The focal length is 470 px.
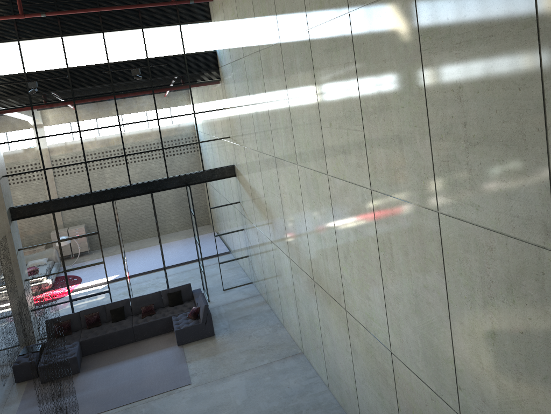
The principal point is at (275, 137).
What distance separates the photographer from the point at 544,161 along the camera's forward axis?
3490 mm

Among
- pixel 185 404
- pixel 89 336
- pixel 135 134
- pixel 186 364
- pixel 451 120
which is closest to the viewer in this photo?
pixel 451 120

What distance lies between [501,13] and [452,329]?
3.26 metres

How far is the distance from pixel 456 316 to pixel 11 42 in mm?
12597

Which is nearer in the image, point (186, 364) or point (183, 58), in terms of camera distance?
point (186, 364)

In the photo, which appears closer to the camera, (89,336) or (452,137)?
(452,137)

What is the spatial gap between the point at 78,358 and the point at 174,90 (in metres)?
7.41

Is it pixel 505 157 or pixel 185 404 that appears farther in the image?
pixel 185 404

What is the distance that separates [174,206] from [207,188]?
26.9 feet

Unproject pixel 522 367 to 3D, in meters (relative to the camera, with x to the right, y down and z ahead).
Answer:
(2.13, 1.98, 4.07)

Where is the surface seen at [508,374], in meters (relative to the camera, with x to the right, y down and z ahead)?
(2.10, 2.13, 4.26)

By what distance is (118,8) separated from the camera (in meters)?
12.7

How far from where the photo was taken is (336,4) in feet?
20.5

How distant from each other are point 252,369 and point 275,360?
1.86ft

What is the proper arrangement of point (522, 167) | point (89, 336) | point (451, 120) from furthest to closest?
point (89, 336)
point (451, 120)
point (522, 167)

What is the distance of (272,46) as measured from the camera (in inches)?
358

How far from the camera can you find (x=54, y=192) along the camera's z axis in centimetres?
1315

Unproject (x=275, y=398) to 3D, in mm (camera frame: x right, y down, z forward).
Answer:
(5, 5144, 9332)

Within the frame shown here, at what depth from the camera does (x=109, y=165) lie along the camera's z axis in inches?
533

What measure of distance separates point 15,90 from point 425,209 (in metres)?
11.7

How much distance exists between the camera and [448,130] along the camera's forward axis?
14.7ft

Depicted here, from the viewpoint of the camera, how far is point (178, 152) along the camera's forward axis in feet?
46.3

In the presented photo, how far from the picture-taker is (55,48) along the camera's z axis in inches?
509
